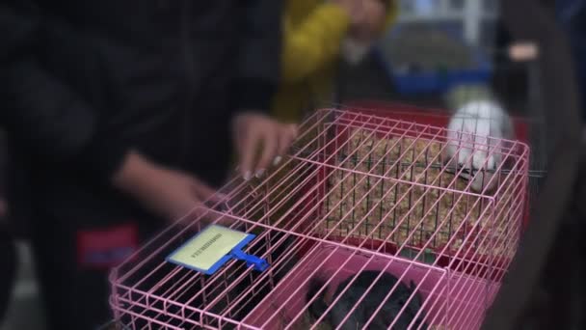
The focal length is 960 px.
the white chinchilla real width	0.12 metres
